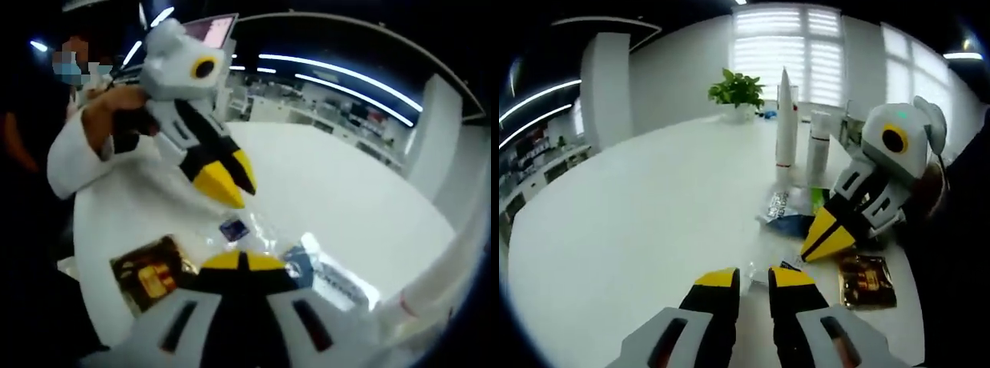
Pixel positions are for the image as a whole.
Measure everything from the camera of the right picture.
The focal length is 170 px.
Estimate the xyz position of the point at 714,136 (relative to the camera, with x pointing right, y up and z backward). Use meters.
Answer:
(-0.122, 0.191, -0.655)

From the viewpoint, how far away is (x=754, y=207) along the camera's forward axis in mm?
224

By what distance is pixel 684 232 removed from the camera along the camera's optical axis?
184mm

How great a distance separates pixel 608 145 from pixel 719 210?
269.8 centimetres

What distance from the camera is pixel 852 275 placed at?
0.379 ft

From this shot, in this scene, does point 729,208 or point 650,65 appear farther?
point 650,65

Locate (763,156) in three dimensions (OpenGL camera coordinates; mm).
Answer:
(45, 68, -411)

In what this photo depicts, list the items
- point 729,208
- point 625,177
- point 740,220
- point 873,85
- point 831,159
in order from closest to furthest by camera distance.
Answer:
point 740,220 → point 729,208 → point 625,177 → point 831,159 → point 873,85

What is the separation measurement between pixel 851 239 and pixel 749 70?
2.61 metres

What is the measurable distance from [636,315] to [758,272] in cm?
11.8

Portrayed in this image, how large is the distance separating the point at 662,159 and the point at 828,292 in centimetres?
46.4

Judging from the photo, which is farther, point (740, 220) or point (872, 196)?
point (740, 220)

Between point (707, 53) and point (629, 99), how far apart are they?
1.60 metres

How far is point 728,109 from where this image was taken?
99.7cm

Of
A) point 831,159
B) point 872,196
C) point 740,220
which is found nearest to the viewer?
point 872,196

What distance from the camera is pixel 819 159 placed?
0.25m

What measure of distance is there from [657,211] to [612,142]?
8.711 ft

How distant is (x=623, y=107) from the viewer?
1.99m

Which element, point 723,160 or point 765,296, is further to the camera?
point 723,160

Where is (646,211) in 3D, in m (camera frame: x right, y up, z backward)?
(-0.148, -0.039, -0.221)

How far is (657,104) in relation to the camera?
8.680ft

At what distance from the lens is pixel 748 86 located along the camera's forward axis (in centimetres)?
93.6

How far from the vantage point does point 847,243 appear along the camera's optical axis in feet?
0.40
